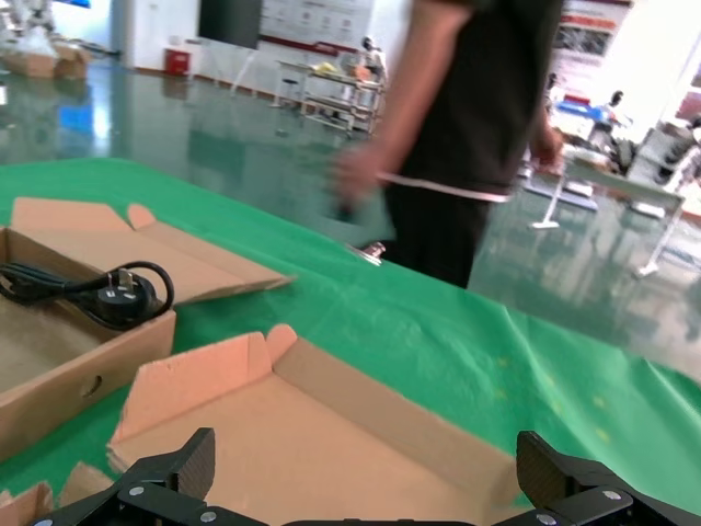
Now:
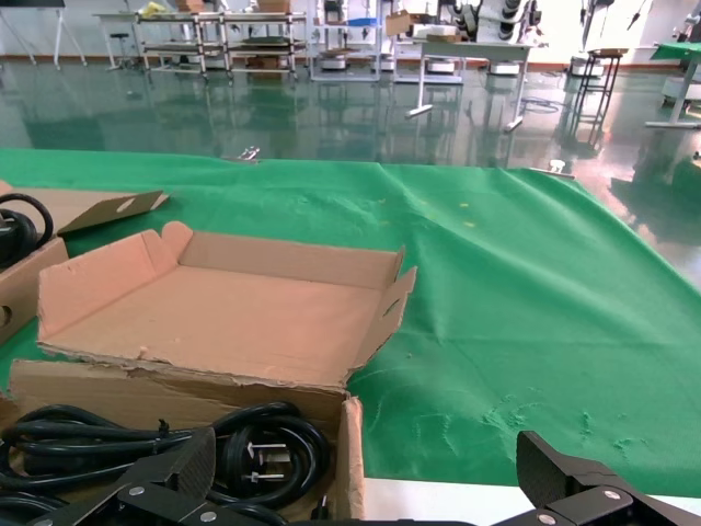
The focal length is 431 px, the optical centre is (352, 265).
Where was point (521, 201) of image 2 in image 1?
[672, 421]
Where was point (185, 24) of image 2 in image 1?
[347, 87]
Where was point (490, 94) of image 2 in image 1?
[622, 228]
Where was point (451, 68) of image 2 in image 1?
[589, 192]
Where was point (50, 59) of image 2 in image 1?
[229, 86]
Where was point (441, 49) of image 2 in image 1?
[585, 174]
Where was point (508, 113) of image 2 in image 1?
[640, 254]
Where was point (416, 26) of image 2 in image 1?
[566, 146]
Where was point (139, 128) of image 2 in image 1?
[277, 164]
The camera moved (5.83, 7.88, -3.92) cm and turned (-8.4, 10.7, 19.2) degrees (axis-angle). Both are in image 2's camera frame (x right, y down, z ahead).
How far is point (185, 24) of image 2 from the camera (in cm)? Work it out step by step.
Match in image 1: (347, 87)
Lens distortion: small
Corrected for the turn = (347, 87) rotated by (8.4, -10.7, -19.2) degrees = (186, 28)
Disparity in y = 28 - 24 = 4 px, too small to triangulate
Depth ≈ 502.2 cm
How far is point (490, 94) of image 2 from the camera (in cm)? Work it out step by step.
Match in image 1: (622, 228)
Lens distortion: small
Corrected for the turn = (622, 228) rotated by (8.4, -10.7, -19.2) degrees = (494, 100)
Disparity in y = 100 - 94 = 6 px, too small to triangulate
Depth ≈ 405.0 cm
